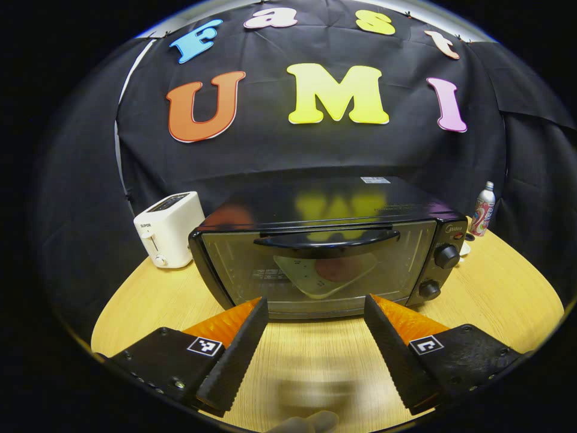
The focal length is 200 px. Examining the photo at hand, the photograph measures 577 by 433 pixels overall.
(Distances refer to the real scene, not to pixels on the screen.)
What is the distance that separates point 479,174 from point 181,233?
1045mm

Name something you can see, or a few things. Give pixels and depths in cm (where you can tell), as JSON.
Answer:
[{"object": "pale wooden table", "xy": [495, 288]}, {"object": "black electric oven", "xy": [327, 246], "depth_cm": 14.5}, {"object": "white toaster", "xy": [169, 229], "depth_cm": 34.9}]

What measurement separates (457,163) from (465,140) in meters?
0.13

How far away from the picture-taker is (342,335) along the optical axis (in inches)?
8.23

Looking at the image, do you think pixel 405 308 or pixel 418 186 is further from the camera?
pixel 418 186

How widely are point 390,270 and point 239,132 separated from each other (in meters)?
0.55

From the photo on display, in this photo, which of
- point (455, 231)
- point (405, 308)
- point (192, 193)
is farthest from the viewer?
point (192, 193)

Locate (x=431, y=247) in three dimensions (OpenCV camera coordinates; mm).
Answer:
(151, 37, 160)

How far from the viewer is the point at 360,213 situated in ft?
0.57

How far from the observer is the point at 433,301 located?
0.22m

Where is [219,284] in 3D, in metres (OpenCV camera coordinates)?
(-0.086, 0.090, 0.209)

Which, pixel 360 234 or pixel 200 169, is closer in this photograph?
pixel 360 234

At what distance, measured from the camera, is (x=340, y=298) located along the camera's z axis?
0.692 ft

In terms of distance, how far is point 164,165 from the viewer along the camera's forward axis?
52.9 cm

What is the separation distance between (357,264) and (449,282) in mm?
243

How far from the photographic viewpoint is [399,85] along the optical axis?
0.44m

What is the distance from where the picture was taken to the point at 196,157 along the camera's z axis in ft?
1.75

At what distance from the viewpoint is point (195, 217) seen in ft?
1.50
